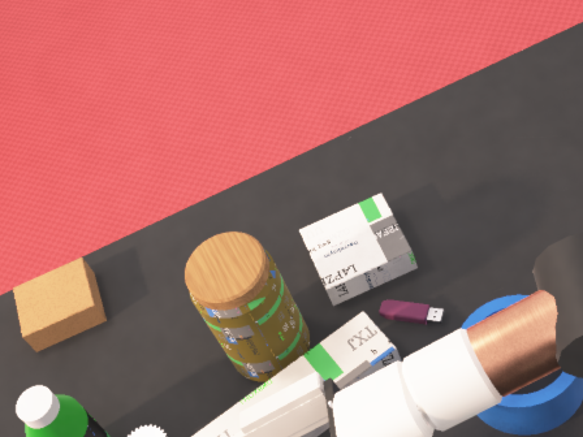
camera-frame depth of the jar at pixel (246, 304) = 80.6 cm.
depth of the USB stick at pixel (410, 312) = 88.6 cm.
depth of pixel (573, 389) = 78.0 cm.
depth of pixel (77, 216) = 233.2 cm.
